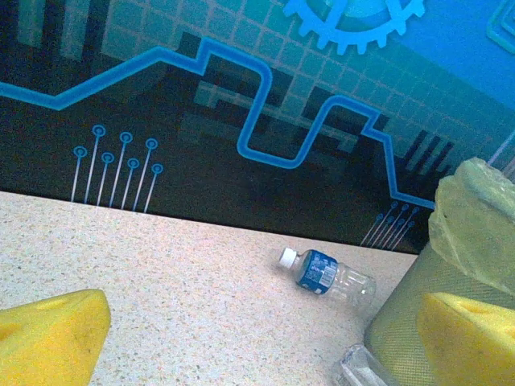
Exercise: find the lateral displacement from the fingertips to the bin seen at <475, 233>. A rough figure will do. right 22 centimeters
Going 40 centimeters along the direction the fingers point: short of the bin seen at <475, 233> still? no
